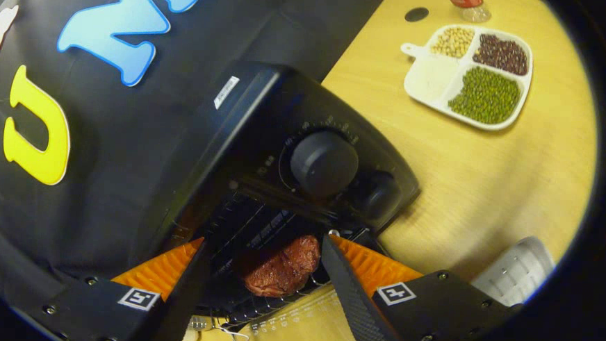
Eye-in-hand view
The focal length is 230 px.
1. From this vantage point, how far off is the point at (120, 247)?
Somewhere near 45.1 cm.
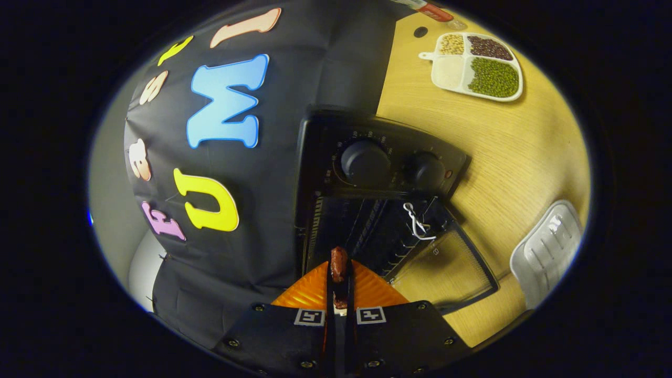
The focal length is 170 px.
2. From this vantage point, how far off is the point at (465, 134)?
Somewhere near 15.3 cm.
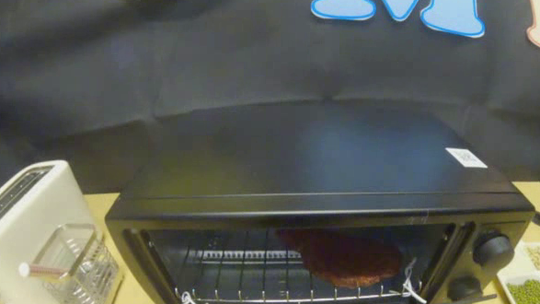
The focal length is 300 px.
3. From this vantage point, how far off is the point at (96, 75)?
Somewhere near 51.0 cm.
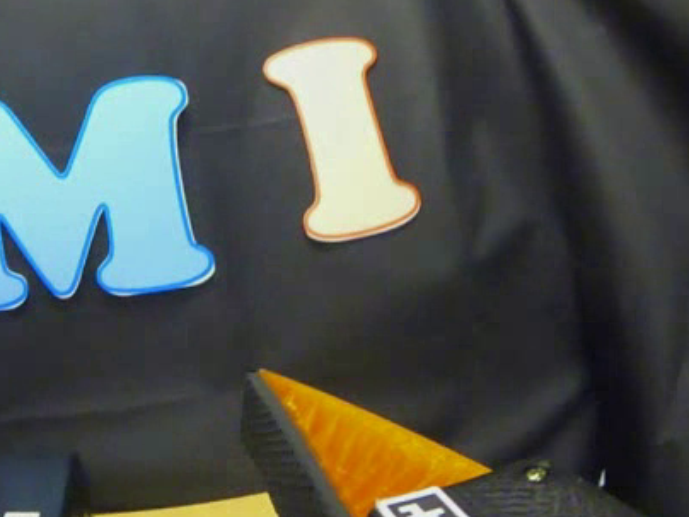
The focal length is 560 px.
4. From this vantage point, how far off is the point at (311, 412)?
Somewhere near 13.9 cm.
